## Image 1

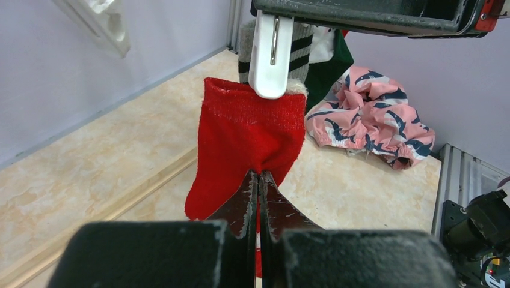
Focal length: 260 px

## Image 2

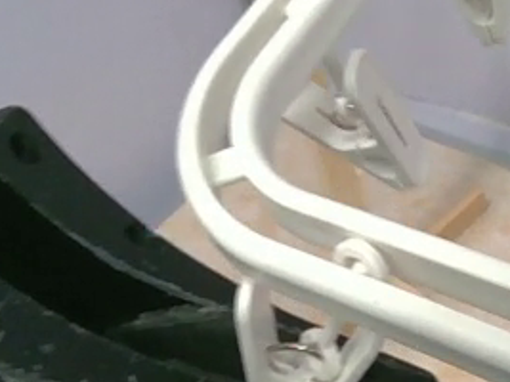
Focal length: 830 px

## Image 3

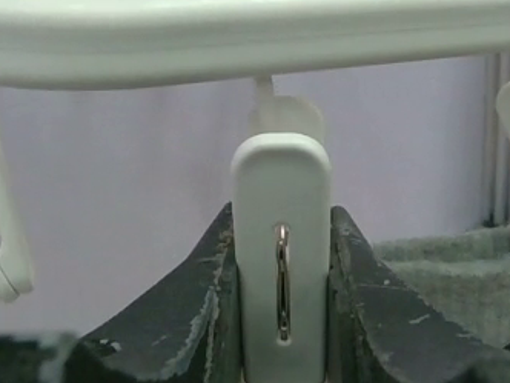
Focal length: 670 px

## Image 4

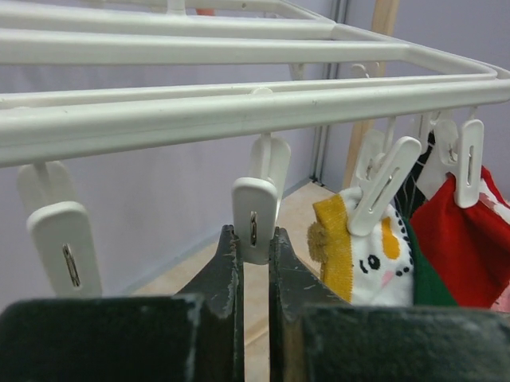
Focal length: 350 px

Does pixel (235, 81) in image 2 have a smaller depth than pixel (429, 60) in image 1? Yes
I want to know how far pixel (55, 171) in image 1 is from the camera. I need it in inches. 18.1 in
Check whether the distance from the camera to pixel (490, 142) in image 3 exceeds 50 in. No
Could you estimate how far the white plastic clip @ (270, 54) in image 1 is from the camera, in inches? 4.3 in
